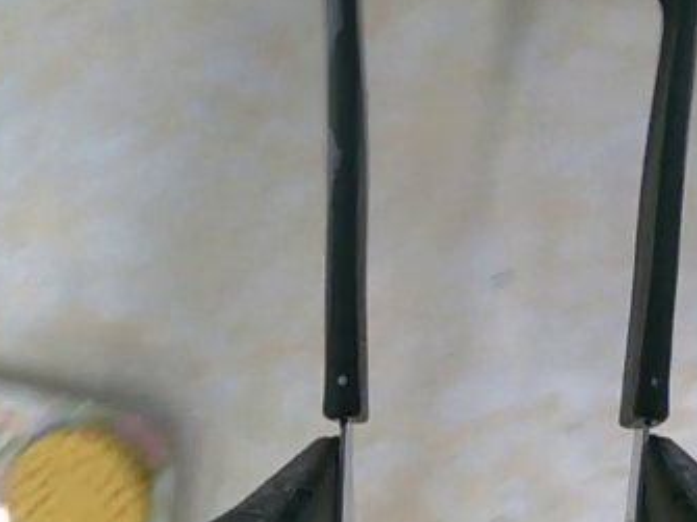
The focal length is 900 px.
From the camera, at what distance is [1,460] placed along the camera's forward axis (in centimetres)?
33.3

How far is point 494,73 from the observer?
303mm

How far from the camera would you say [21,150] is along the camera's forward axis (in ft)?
1.096

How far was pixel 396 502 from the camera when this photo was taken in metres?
0.309

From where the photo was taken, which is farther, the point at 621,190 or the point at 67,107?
the point at 67,107

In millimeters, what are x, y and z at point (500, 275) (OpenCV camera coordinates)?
(52, 5, 302)

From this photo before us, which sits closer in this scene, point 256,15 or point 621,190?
point 621,190

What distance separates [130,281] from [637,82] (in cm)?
18.5

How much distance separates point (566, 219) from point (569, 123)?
0.105 ft

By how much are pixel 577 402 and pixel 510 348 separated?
29 mm

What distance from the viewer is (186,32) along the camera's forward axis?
323mm

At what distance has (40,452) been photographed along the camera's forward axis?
0.323m

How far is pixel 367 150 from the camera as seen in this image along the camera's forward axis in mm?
310

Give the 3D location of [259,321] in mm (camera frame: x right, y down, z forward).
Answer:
(-29, 21, 318)

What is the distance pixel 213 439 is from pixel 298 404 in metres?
0.032

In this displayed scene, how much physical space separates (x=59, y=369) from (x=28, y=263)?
0.038 metres

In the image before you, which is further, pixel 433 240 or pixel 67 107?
pixel 67 107

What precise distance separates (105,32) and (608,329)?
19.7cm

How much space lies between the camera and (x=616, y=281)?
294 mm

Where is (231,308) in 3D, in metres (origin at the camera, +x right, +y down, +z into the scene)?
(-0.038, 0.017, 0.320)

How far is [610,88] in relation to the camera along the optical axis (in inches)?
11.62
